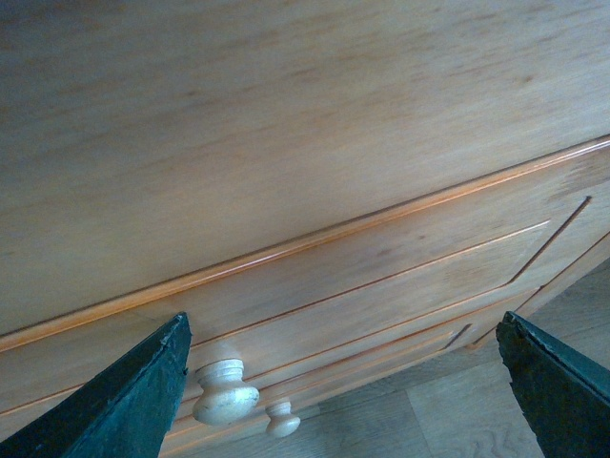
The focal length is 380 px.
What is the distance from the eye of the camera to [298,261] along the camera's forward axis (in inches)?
3.55

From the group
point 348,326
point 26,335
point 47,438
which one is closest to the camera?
point 47,438

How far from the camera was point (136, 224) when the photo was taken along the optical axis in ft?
0.221

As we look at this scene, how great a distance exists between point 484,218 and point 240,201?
0.224ft

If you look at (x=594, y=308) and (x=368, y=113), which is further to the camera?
(x=594, y=308)

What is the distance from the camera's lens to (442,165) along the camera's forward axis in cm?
7.8

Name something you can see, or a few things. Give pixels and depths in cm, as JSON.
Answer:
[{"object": "pale knob", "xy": [226, 391], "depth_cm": 12.6}]

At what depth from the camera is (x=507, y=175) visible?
0.087 meters

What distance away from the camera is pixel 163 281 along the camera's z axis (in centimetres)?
8.4

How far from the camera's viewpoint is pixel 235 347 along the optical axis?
0.127m

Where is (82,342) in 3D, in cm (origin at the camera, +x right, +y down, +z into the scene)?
(-5.4, 2.6, 9.1)

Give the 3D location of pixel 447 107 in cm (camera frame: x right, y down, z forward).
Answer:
(2.5, -2.2, 6.6)

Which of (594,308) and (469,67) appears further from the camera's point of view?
(594,308)

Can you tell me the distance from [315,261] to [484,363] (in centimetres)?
42.5

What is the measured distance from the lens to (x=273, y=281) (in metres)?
0.094

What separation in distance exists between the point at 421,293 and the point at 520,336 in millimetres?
55

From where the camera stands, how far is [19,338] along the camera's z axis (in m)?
0.082

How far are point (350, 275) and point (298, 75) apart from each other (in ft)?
0.206
